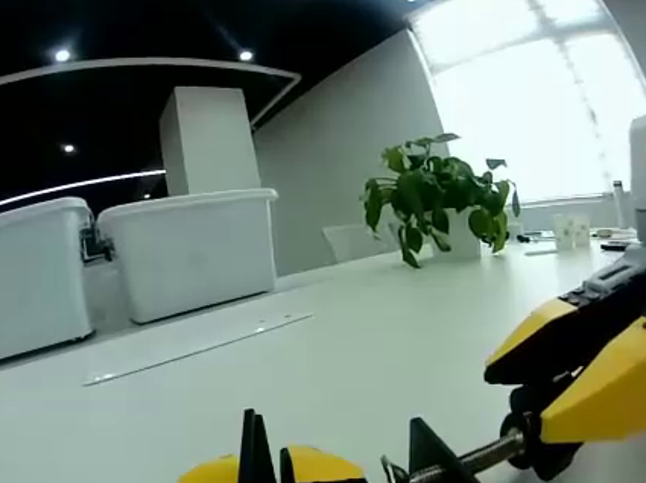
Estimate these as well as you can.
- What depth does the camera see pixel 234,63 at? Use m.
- 2.76 metres
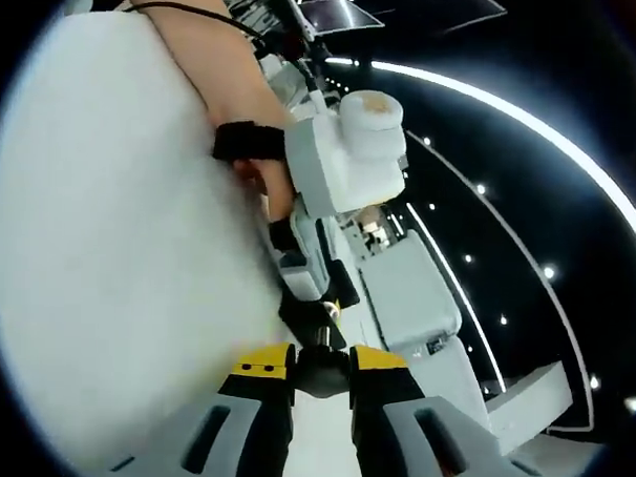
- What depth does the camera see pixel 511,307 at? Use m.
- 2.65 metres
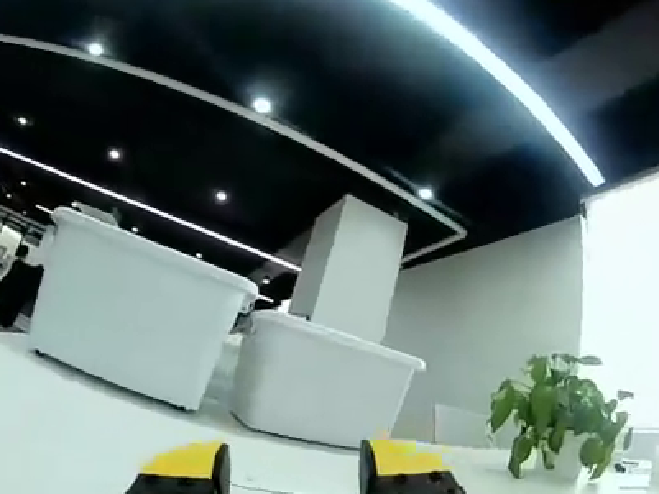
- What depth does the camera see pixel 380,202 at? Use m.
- 3.74 metres
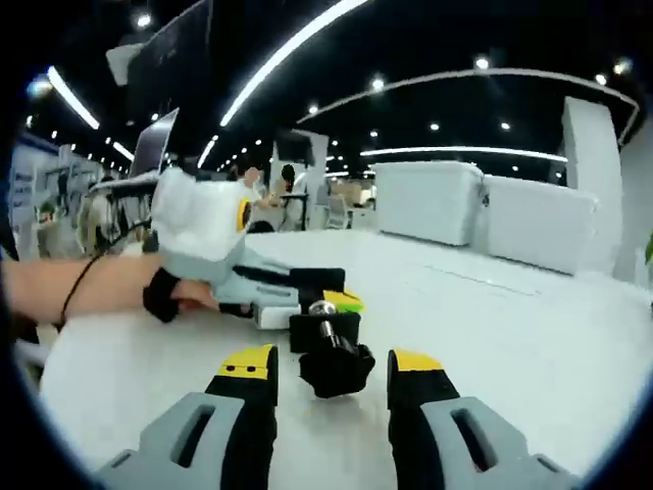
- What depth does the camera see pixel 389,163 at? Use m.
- 0.77 metres
